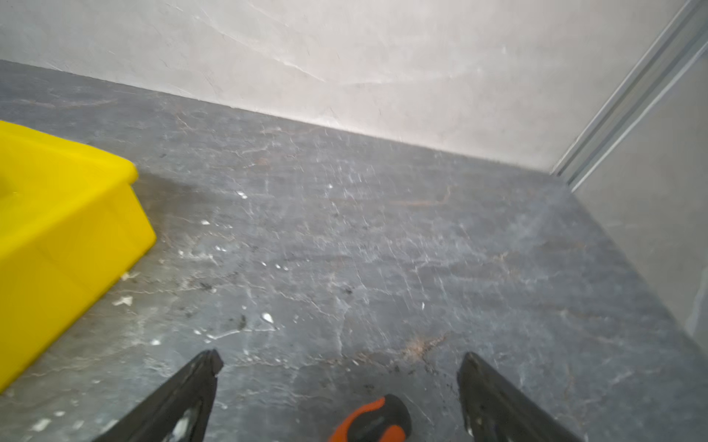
- For this image, is the camera closer to point (403, 217) or not, when compared with the screwdriver at (370, 421)?
= no
- Tell me if point (117, 286) is beyond 45 cm from the camera.
= no
- Who's farther from the camera here, point (617, 37) or point (311, 338)?
= point (617, 37)
- Estimate the real-world distance between the screwdriver at (370, 421) and point (511, 401). Give it in centimeters. Number only.
= 9.6
- What's the depth of point (537, 286) in this frame? Give it in centimeters. Number only.
= 24.8
- Please tell me the depth of point (249, 246) as seen from the camera. Give it in centimeters. Number only.
= 23.8
- does point (511, 401) sit further than 2.9 cm away from the lens
= yes
